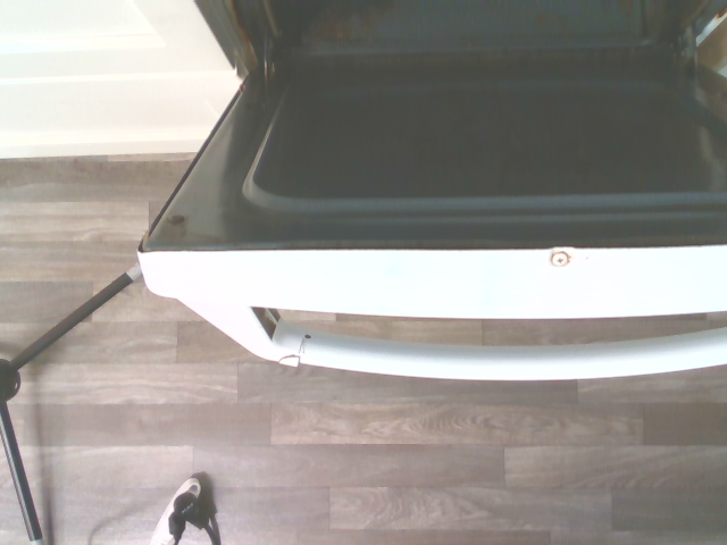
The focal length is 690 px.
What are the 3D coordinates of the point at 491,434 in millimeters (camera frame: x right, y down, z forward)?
(208, 277, 1137)

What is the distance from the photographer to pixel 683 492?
1.13m

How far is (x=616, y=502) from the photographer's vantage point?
3.700 feet

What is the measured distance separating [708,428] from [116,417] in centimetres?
97.2

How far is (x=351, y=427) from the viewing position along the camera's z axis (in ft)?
3.74

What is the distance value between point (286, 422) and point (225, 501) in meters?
0.16

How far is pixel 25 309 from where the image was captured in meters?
1.18

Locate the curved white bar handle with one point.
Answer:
[500,360]

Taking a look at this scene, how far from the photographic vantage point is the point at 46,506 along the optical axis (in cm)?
114.6

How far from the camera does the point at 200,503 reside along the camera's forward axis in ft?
3.72

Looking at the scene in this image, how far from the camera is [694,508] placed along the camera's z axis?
1124 mm

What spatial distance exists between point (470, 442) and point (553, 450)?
13.5 centimetres

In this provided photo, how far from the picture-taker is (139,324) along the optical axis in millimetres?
1162

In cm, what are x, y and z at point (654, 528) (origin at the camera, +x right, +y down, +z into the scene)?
(46.8, 42.5, 112.3)

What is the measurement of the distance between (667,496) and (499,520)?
0.900 feet
